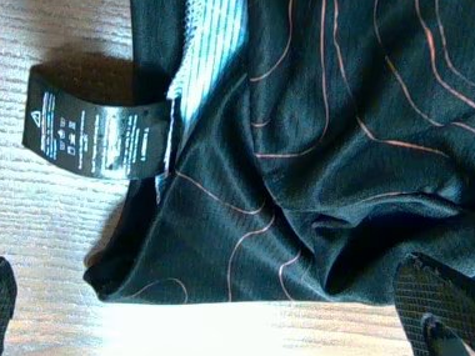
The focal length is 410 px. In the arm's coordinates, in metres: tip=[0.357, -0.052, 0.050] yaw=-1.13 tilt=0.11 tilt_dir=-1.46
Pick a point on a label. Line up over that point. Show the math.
Label: pixel (104, 140)
Where the gripper would land: (187, 162)
Error right in the image ≈ -0.026 m
Error up in the image ≈ 0.012 m
Image right, in the arm's axes = (cos(yaw), sin(yaw)) = (cos(-1.13), sin(-1.13)) = (0.427, -0.904)
Image up, in the arm's axes = (-sin(yaw), cos(yaw)) = (0.904, 0.427)
Move = error right × image right + error up × image up = -0.026 × (0.427, -0.904) + 0.012 × (0.904, 0.427) = (0.000, 0.029) m
Goal = tip + move = (0.357, -0.052) + (0.000, 0.029) = (0.357, -0.023) m
Length of the move = √(0.000² + 0.029²) = 0.029 m
Already lined up (within 0.02 m)? 0.029 ≥ 0.02, so no
